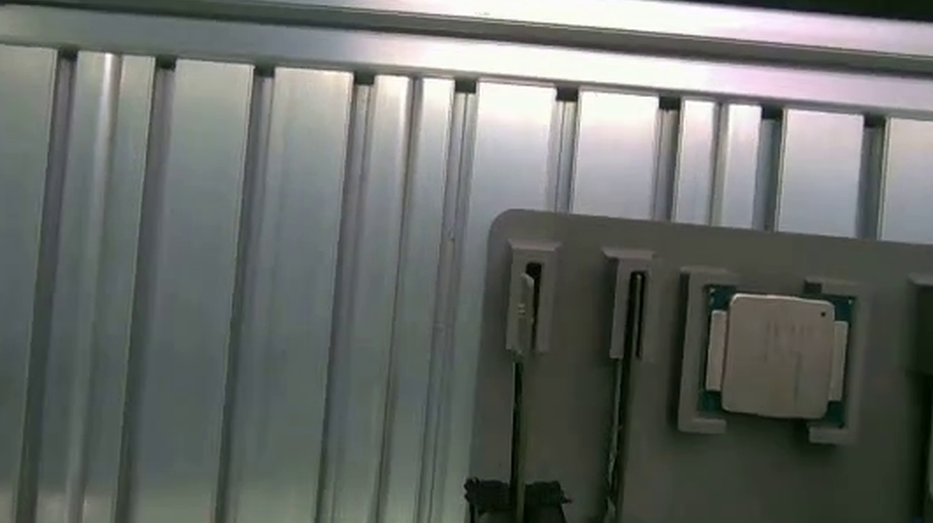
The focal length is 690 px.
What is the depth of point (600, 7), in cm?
26.7
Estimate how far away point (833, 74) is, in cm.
26.7
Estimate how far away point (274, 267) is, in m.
0.270
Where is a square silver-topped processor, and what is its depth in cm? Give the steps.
Position in the image: (782, 334)
Endpoints: (773, 417), (783, 296)
Size in pixels = √((783 - 773)² + (417 - 296)²) = 121 px
Actual size ≈ 4.3 cm
Distance from the camera = focal length · actual size / size in pixels = 690 · 4.3 / 121 = 24.5 cm
